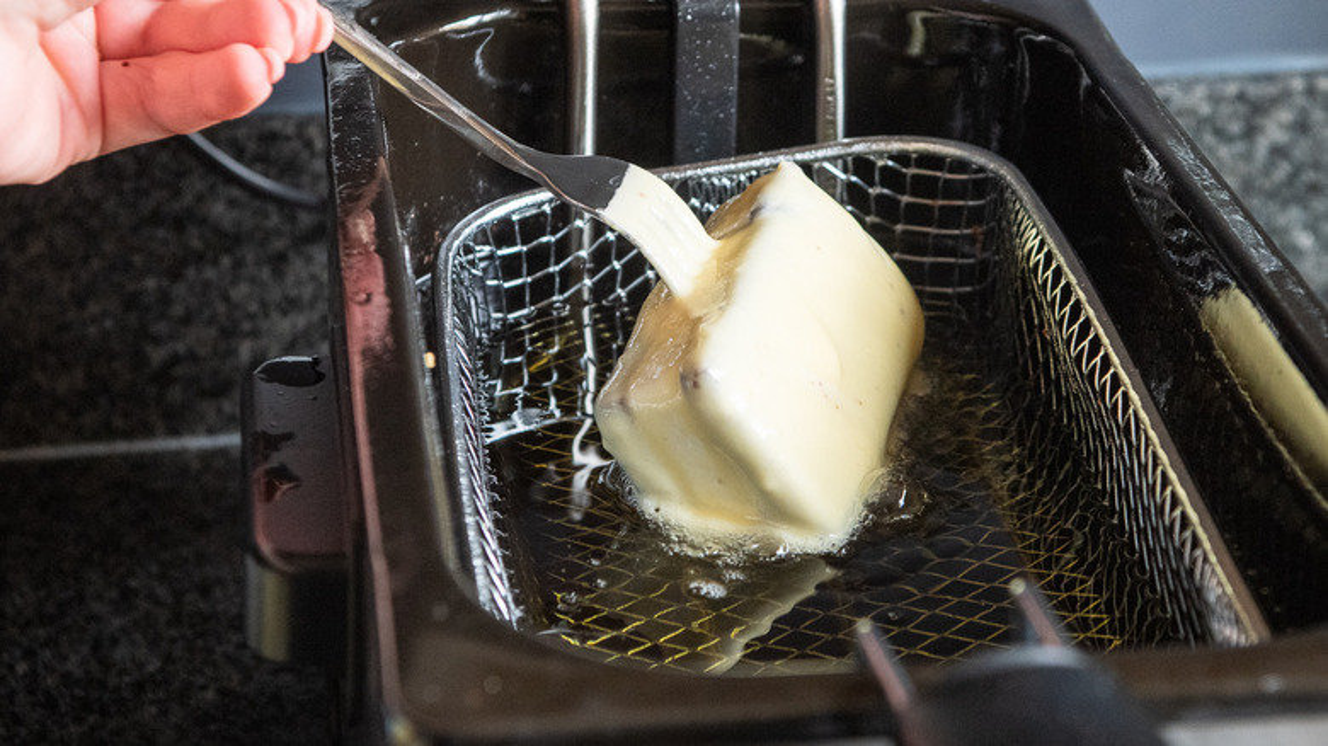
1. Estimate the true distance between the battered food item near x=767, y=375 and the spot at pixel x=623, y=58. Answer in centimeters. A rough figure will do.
13 cm
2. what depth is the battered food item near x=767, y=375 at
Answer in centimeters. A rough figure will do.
43 cm
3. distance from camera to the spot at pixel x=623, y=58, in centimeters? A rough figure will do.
52 cm
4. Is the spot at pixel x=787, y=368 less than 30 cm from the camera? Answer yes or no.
no
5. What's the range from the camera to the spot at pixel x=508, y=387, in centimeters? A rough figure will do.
50 cm
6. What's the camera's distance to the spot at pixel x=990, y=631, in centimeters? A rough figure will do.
42 cm
